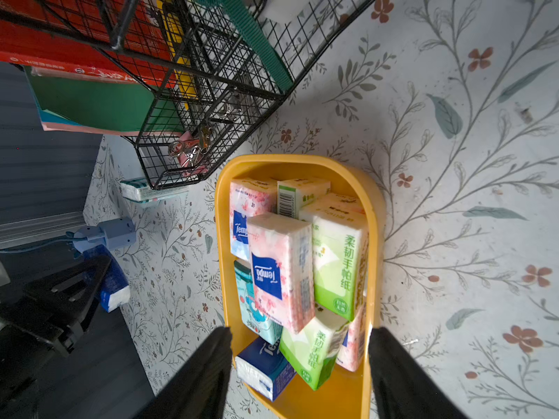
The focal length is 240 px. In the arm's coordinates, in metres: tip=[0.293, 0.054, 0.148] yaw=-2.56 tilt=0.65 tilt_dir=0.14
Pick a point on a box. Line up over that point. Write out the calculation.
Box: pixel (377, 218)
Going straight down, the gripper lands at: (369, 267)
Gap right in the picture ≈ 0.002 m
Gap up in the picture ≈ 0.030 m
Picture right, in the arm's axes = (cos(yaw), sin(yaw)) = (cos(-2.56), sin(-2.56)) = (-0.836, -0.549)
Picture up, in the arm's axes = (-sin(yaw), cos(yaw)) = (0.549, -0.836)
Move = gap right × picture right + gap up × picture up = 0.002 × (-0.836, -0.549) + 0.030 × (0.549, -0.836) = (0.015, -0.026) m
Target = tip + move = (0.293, 0.054) + (0.015, -0.026) = (0.308, 0.028) m
Length of the move = √(0.015² + (-0.026)²) = 0.030 m
Lined up before moving (within 0.02 m)? 0.030 ≥ 0.02, so no
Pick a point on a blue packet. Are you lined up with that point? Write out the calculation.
Blue packet: pixel (109, 286)
Going straight down, the gripper lands at: (369, 267)
Gap right in the picture ≈ -0.317 m
Gap up in the picture ≈ -0.092 m
Picture right, in the arm's axes = (cos(yaw), sin(yaw)) = (cos(-2.56), sin(-2.56)) = (-0.836, -0.549)
Picture up, in the arm's axes = (-sin(yaw), cos(yaw)) = (0.549, -0.836)
Move = gap right × picture right + gap up × picture up = -0.317 × (-0.836, -0.549) + (-0.092) × (0.549, -0.836) = (0.215, 0.251) m
Target = tip + move = (0.293, 0.054) + (0.215, 0.251) = (0.508, 0.305) m
Length of the move = √(0.215² + 0.251²) = 0.330 m
Lined up (within 0.02 m)? 0.330 ≥ 0.02, so no
